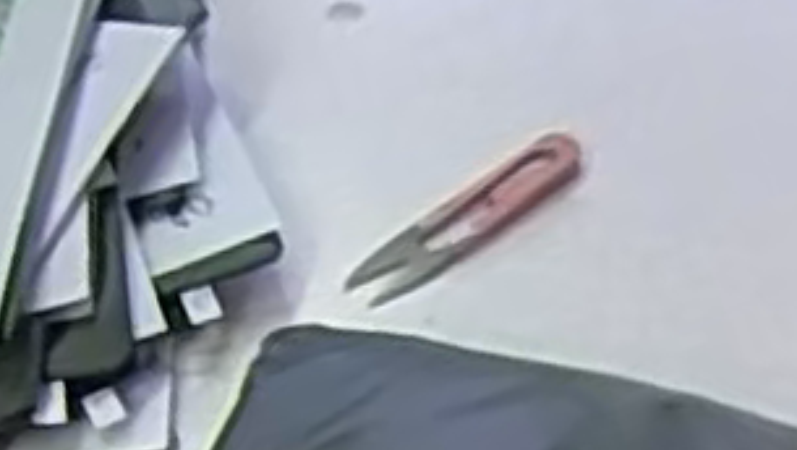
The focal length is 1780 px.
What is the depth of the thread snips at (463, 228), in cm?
63.5
